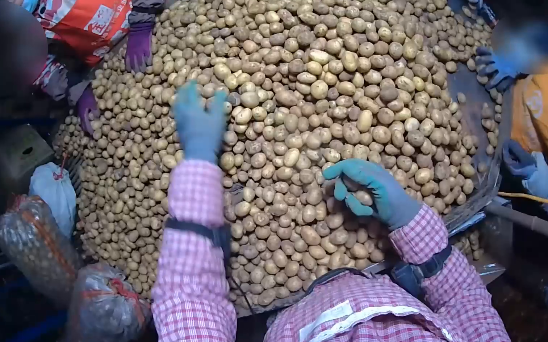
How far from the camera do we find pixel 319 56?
0.409m

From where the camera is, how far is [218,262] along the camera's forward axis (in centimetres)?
31.9

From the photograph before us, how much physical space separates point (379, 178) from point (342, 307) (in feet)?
0.646

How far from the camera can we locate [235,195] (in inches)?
21.24

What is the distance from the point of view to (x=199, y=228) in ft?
1.013

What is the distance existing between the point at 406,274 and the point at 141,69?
803 millimetres

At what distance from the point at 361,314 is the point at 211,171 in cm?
28.4

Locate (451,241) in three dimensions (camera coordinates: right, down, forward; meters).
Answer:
(0.568, 0.206, 0.514)

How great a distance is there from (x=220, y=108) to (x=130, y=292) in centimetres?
60.8

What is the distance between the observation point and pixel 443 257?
10.56 inches

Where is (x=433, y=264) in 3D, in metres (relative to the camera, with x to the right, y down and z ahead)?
(0.260, 0.144, 0.269)

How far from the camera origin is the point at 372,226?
1.431 ft

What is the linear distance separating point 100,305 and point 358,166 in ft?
2.450

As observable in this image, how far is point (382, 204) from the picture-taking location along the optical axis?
320 millimetres

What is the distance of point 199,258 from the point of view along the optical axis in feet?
0.954

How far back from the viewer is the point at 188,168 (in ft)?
1.068

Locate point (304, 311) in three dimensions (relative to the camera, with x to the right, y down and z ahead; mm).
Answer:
(43, 185, 251)

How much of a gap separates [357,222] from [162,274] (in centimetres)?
37.9
